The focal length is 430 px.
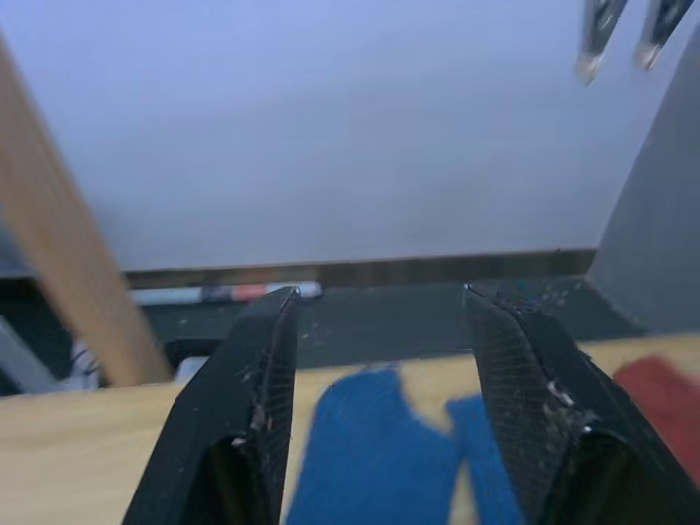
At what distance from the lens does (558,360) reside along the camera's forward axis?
66 millimetres

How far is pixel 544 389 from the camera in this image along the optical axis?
0.207ft

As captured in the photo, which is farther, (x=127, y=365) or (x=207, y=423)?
(x=127, y=365)

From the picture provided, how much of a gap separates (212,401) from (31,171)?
0.829ft

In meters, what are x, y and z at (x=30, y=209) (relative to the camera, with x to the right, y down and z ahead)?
(-0.184, -0.029, 0.249)

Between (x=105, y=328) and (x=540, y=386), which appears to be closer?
(x=540, y=386)

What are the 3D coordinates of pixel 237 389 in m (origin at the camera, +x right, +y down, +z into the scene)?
(-0.016, 0.019, 0.063)

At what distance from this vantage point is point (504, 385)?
0.256 ft

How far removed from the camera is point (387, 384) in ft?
0.947

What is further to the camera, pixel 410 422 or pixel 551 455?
pixel 410 422

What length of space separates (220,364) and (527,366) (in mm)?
49

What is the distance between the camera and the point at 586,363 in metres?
0.067

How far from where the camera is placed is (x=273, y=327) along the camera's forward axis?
2.95 inches

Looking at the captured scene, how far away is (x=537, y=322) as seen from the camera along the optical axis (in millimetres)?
76

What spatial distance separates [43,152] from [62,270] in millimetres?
77

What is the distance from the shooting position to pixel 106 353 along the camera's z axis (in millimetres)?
330

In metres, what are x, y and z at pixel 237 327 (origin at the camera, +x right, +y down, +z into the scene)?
(-0.019, 0.012, 0.076)

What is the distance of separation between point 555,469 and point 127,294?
0.338 metres

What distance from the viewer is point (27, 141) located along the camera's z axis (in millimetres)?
239

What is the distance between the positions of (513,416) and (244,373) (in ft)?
0.153
